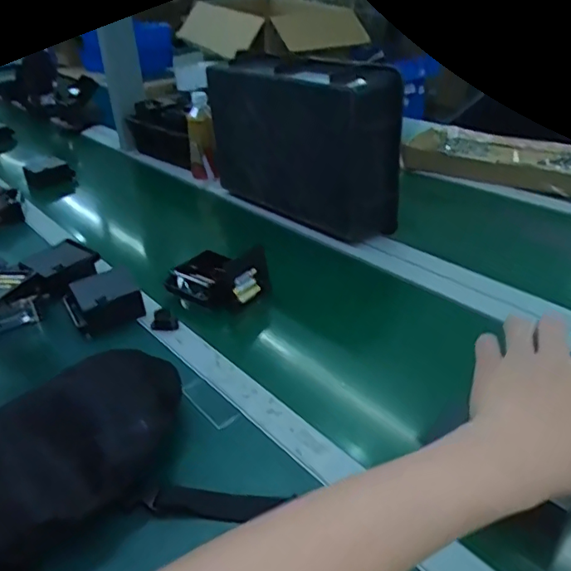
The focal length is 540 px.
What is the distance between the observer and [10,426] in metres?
0.501

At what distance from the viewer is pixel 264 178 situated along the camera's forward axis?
1.110 meters

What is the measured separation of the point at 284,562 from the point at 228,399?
1.153 feet

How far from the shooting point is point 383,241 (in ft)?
3.134

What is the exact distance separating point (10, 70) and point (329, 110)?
2012 millimetres

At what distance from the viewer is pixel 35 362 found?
0.747 metres

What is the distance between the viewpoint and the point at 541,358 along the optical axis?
394 millimetres

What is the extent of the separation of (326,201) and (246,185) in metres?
0.309

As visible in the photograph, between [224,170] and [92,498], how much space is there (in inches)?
35.28

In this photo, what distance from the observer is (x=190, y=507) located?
0.506 metres

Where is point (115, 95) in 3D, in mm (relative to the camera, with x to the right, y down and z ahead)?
(-485, -542, 1554)

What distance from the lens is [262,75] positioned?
0.956 m

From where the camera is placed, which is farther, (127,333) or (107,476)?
(127,333)

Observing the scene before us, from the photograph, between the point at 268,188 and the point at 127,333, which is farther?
the point at 268,188

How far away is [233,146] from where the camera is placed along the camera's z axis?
3.871 feet

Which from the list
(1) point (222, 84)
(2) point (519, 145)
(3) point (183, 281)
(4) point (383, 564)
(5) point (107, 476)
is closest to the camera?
(4) point (383, 564)

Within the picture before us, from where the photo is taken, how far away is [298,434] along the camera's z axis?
56.4 cm

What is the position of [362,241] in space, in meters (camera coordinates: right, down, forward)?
(0.133, -0.077, 0.944)

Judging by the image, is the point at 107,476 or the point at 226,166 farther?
the point at 226,166

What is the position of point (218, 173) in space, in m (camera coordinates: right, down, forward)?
(-0.156, -0.260, 1.268)

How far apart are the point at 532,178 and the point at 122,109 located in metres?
1.119

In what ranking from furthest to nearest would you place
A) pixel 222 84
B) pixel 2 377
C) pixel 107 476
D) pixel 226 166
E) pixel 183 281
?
1. pixel 226 166
2. pixel 222 84
3. pixel 183 281
4. pixel 2 377
5. pixel 107 476

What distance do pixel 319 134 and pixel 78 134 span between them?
5.101ft
